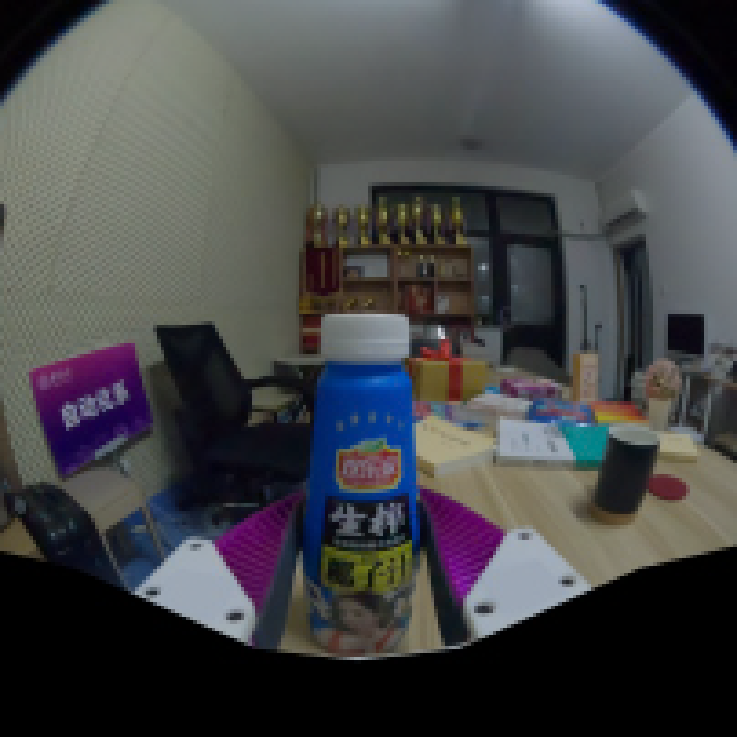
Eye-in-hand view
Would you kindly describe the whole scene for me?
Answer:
A gripper is around a blue bottle with a white cap at a wooden table, which also holds books, a dark cup and a gold box with a red ribbon. Behind it are a black office chair, a purple sign and shelves topped with a row of golden trophies. The room has pale walls, a dark-framed window and a wall-mounted air conditioner.
How much deeper does the purple sign near (93, 410) sit in the image than the blue bottle near (366, 476) in meters?
Answer:
0.756 meters
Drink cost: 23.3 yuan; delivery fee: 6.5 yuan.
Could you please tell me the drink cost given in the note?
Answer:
It is 23.3 yuan.
depth of the point at (209, 450)
Give it in meters.
Answer:
1.194 meters
How far are the worktop near (534, 501) and the purple sign near (93, 410) from each other in meters?
Answer:
1.371 meters
Let me know whether the worktop near (534, 501) is farther from the camera than 0.2 meters. Yes or no?
Answer:
Yes
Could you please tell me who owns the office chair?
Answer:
Sorry, the photo can't show that.
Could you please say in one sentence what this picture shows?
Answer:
It shows a wide-angle view of an office-like room, with a bottle between the jaws of a gripper beside a cluttered table.
